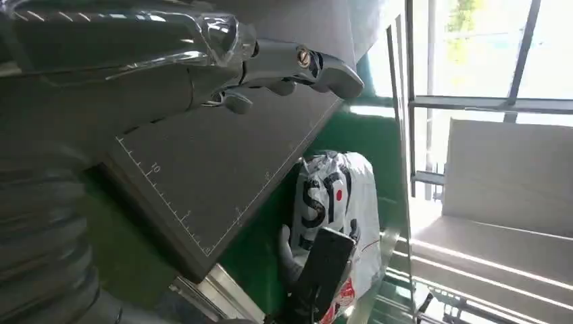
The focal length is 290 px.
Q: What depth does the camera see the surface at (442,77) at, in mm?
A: That's 2852 millimetres.
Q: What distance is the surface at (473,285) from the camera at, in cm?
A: That's 332.7 centimetres.
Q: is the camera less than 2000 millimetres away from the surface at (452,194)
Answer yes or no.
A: No
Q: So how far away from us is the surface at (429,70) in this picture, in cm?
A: 288.9 centimetres, roughly.
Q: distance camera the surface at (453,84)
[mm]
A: About 2827 millimetres.
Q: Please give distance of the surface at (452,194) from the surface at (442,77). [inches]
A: Somewhere around 55.2 inches.
